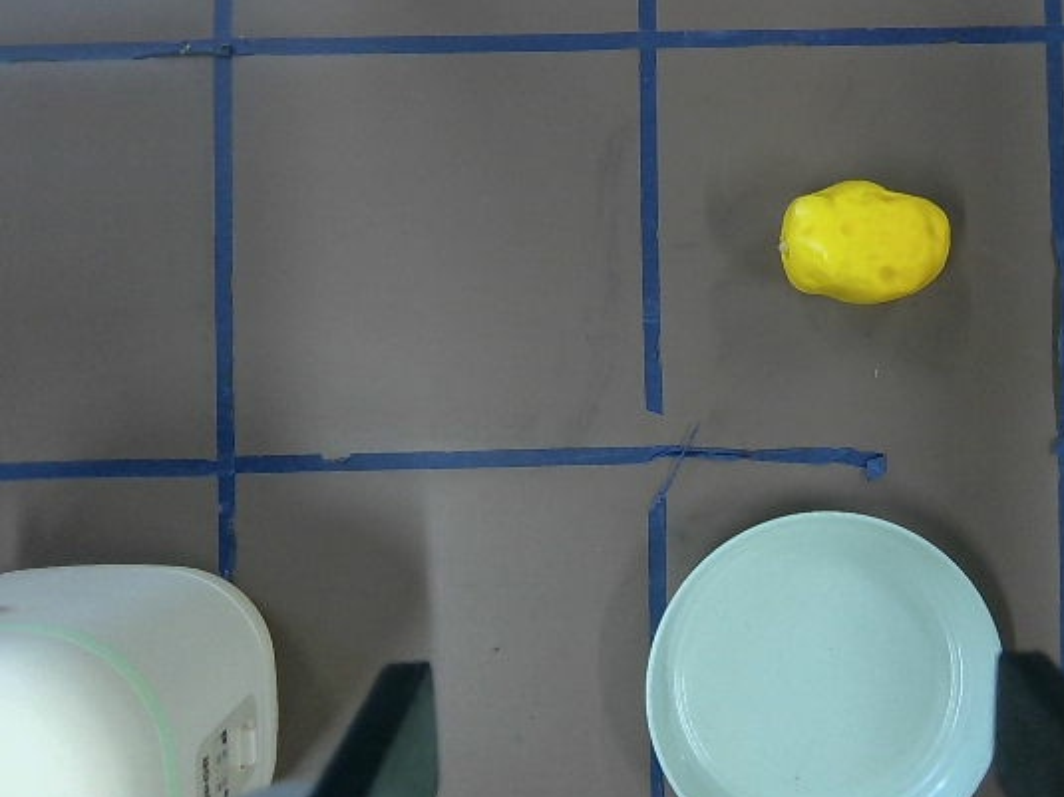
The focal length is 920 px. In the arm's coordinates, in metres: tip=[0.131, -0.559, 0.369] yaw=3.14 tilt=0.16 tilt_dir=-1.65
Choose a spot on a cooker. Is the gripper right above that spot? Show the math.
Cooker: pixel (120, 684)
Going straight down, the gripper lands at: (657, 487)
Gap right in the picture ≈ -0.221 m
Gap up in the picture ≈ -0.061 m
Picture right, in the arm's axes = (cos(yaw), sin(yaw)) = (cos(3.14), sin(3.14)) = (-1.000, 0.002)
Picture up, in the arm's axes = (-sin(yaw), cos(yaw)) = (-0.002, -1.000)
Move = gap right × picture right + gap up × picture up = -0.221 × (-1.000, 0.002) + (-0.061) × (-0.002, -1.000) = (0.221, 0.061) m
Target = tip + move = (0.131, -0.559) + (0.221, 0.061) = (0.352, -0.498) m
Distance to move = √(0.221² + 0.061²) = 0.229 m
Lined up (within 0.02 m)? 0.229 ≥ 0.02, so no
